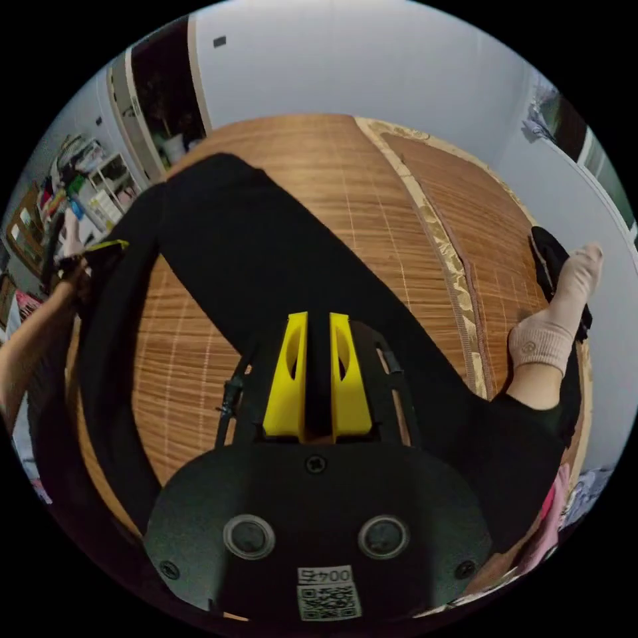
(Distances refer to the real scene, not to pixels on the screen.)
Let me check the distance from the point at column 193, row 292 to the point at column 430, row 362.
roughly 36.0 cm

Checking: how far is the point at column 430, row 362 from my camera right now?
21.4 cm or so.

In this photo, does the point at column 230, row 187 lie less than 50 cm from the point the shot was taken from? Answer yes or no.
Yes

